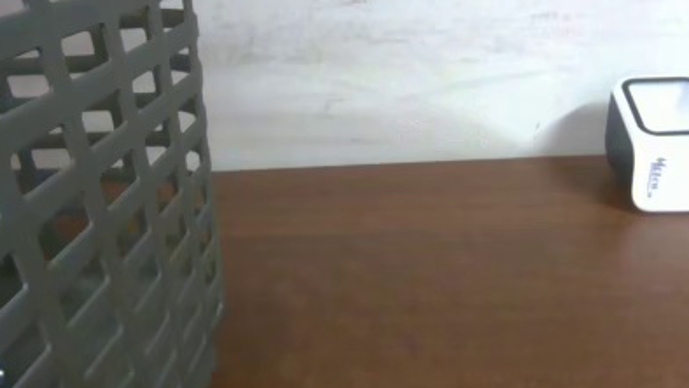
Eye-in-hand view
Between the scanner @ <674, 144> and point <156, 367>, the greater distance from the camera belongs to the scanner @ <674, 144>.
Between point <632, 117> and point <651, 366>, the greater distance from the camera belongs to point <632, 117>.
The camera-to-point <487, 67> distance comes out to 23 in.
